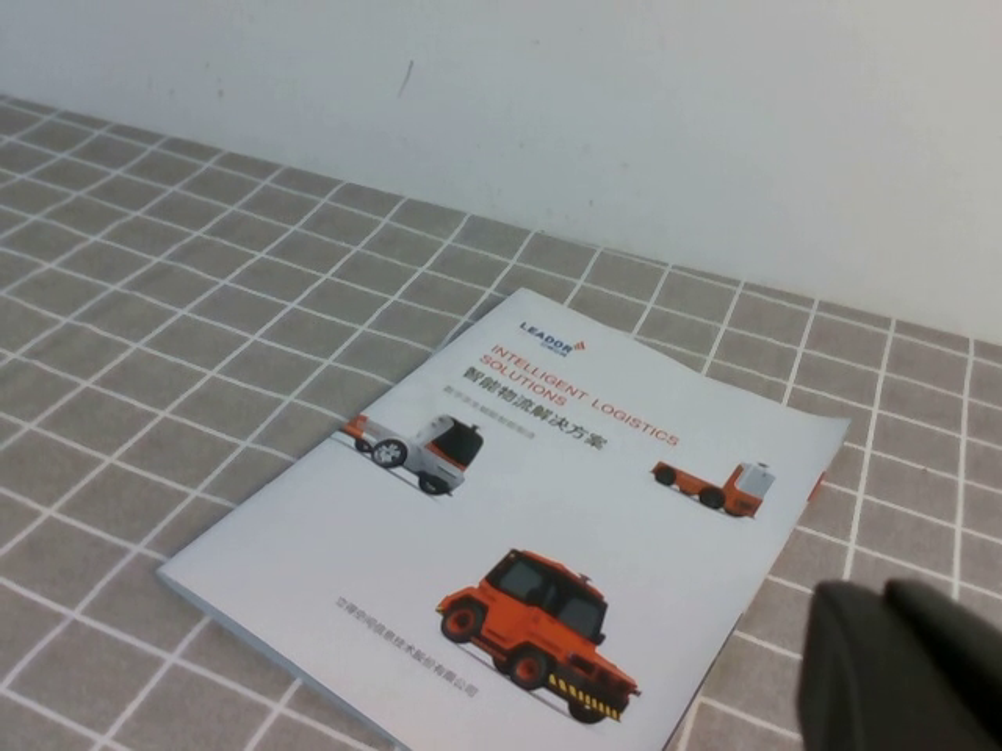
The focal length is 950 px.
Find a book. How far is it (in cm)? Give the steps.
Pixel: (519, 518)
Edge pixels: (345, 422), (723, 644)
Span in pixels = sqrt((723 - 345)^2 + (644 - 422)^2) = 438 px
Physical span ≈ 21.9 cm
Depth = focal length * physical span / span in pixels = 950 * 21.9 / 438 = 47.5 cm
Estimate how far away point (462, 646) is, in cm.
40.0
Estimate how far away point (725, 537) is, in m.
0.466
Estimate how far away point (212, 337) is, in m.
0.556
